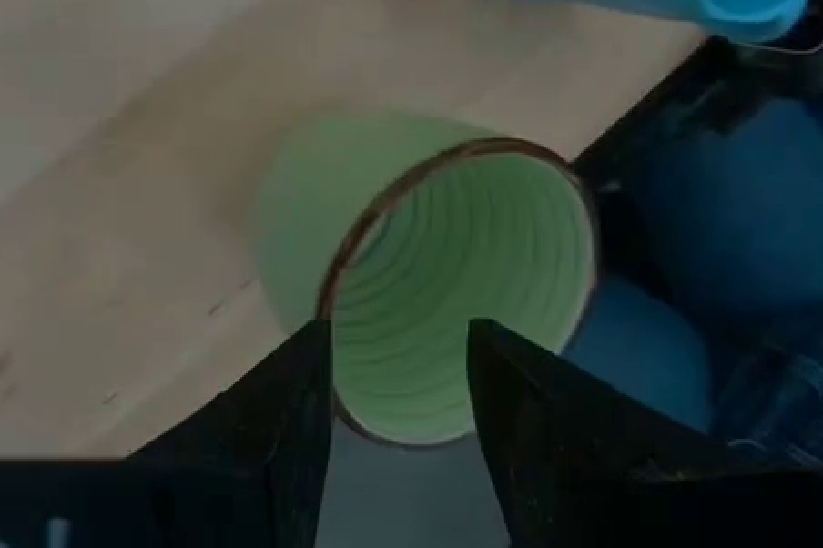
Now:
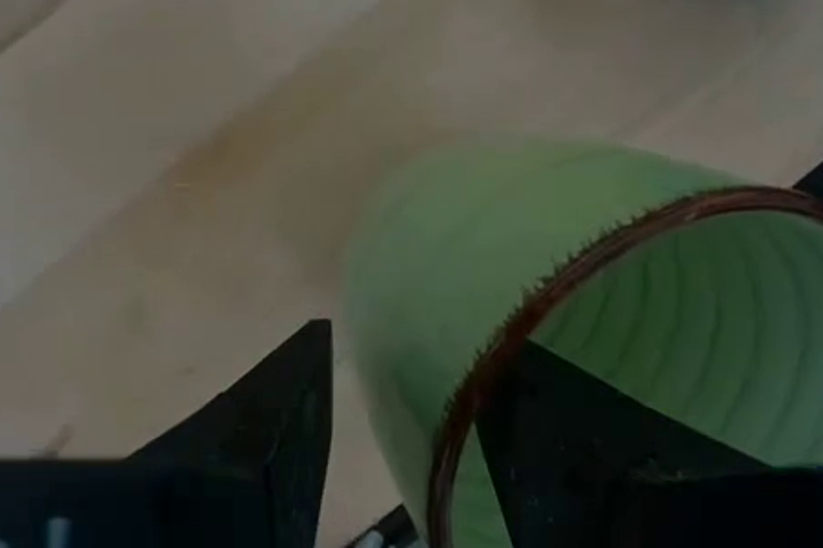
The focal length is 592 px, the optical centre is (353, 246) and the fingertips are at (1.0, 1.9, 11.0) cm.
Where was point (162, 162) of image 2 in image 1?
[84, 127]
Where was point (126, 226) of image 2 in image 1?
[56, 180]
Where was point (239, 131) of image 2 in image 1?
[150, 102]
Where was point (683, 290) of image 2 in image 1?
[474, 217]
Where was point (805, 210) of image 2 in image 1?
[540, 153]
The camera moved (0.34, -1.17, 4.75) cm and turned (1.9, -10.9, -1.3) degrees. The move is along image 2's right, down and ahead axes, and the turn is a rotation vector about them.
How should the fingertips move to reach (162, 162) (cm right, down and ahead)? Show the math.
In image 1: (84, 127)
Lens distortion: small
Without the rotation = (84, 127) rotated by (-1.9, 10.9, 1.3) degrees = (214, 150)
Shift in x = 214 − 162 = 52 px
Pixels from centre = 214 − 353 = -139 px
Depth = (focal length × move right − pixels from centre × move ahead) ÷ shift = (592 × 0.34 − (-139) × 4.75) ÷ 52 = (201.28 − (-660.25)) ÷ 52 = 861.53 ÷ 52 = 16.6 cm
Right of the camera = (x − centre x) × depth ÷ focal length = (162 − 353) × 16.6 ÷ 592 = -5.4 cm
Down from the camera = (y − centre y) × depth ÷ focal length = (162 − 246) × 16.6 ÷ 592 = -2.4 cm
Offset = (right, down, depth) − fingertips = (-5.4, -2.4, 16.6) − (1.0, 1.9, 11.0) = (-6.4, -4.3, 5.6) cm
Between the fingers? no
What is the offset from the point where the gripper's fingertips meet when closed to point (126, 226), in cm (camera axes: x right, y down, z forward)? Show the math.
In image 1: (56, 180)
Lens distortion: small
Without the rotation = (56, 180) rotated by (-1.9, 10.9, 1.3) degrees = (188, 199)
Shift in x = 188 − 126 = 62 px
Pixels from centre = 188 − 353 = -165 px
Depth = (focal length × move right − pixels from centre × move ahead) ÷ shift = (592 × 0.34 − (-165) × 4.75) ÷ 62 = (201.28 − (-783.75)) ÷ 62 = 985.03 ÷ 62 = 15.9 cm
Right of the camera = (x − centre x) × depth ÷ focal length = (126 − 353) × 15.9 ÷ 592 = -6.1 cm
Down from the camera = (y − centre y) × depth ÷ focal length = (226 − 246) × 15.9 ÷ 592 = -0.5 cm
Offset = (right, down, depth) − fingertips = (-6.1, -0.5, 15.9) − (1.0, 1.9, 11.0) = (-7.1, -2.4, 4.9) cm
Between the fingers? no
